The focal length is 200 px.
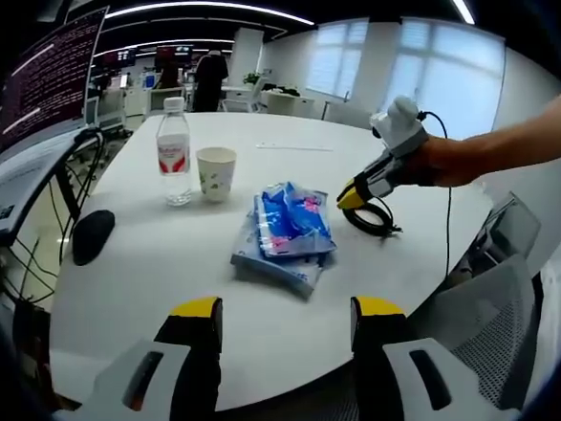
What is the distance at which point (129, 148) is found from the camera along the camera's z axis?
478 mm

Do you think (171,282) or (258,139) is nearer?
(171,282)

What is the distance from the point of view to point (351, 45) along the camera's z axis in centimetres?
264.8

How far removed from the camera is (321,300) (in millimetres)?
220

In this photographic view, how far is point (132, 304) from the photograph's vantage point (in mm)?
162

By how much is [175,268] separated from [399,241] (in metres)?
0.375

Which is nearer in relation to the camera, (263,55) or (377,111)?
(377,111)

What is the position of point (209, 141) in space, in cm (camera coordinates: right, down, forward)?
(-22.5, -21.9, 58.8)

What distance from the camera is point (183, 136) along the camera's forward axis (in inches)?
10.08

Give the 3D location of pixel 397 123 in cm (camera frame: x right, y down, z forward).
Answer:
(15.2, -11.4, 21.5)

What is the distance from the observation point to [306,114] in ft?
11.018

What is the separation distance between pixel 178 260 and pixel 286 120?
997mm

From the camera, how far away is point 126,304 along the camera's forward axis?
15.9 centimetres

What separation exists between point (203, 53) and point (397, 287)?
6.546m

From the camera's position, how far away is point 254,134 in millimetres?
709

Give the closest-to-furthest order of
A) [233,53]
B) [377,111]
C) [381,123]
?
1. [381,123]
2. [377,111]
3. [233,53]

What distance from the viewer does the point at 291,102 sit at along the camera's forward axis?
3159mm

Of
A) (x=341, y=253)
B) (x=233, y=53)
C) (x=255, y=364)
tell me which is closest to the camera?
(x=255, y=364)

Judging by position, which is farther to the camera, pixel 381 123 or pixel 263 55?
pixel 263 55

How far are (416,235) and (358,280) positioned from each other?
21.8 centimetres

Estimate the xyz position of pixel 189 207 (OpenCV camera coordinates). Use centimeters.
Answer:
(-15.3, -0.6, 31.7)

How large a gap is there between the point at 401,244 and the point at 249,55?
6.473m

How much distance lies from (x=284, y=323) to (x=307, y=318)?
1.06 inches
